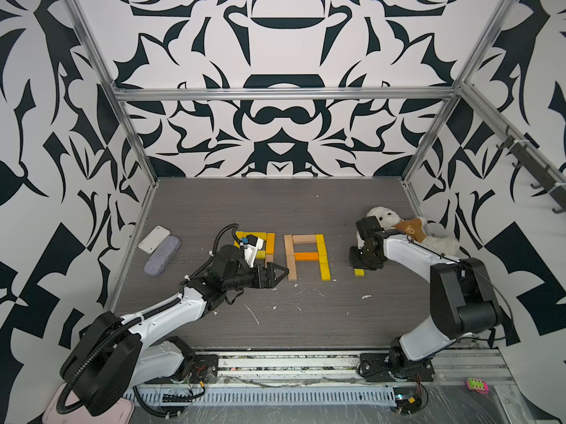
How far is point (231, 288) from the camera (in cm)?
69.6
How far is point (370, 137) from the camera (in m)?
1.121
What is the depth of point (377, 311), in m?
0.862
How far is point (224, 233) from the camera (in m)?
0.633
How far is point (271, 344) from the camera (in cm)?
80.1
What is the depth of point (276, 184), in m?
1.235
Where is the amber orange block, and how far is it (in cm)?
(270, 238), 102.4 cm
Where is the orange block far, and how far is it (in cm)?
(313, 256), 97.1 cm
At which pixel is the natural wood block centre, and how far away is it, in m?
(289, 238), 1.016 m
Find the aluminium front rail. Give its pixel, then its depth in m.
(492, 365), 0.781 m
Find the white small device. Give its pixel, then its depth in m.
(155, 237), 1.002 m
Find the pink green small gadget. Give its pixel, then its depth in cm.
(477, 385), 70.8 cm
